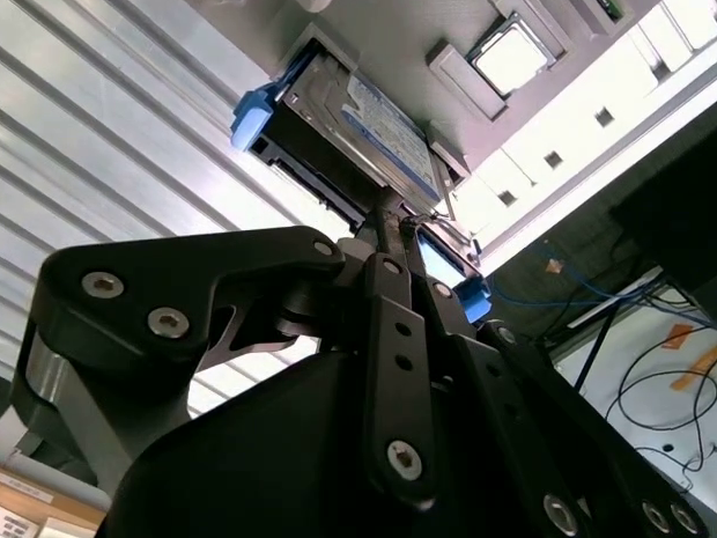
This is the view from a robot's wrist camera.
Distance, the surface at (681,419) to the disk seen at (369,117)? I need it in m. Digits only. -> 1.695
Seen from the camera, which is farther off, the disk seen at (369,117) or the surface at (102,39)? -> surface at (102,39)
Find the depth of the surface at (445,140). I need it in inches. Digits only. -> 11.6
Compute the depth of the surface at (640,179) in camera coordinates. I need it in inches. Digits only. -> 45.5
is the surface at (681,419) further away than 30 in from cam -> Yes.
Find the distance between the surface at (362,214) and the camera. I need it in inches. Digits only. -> 6.7
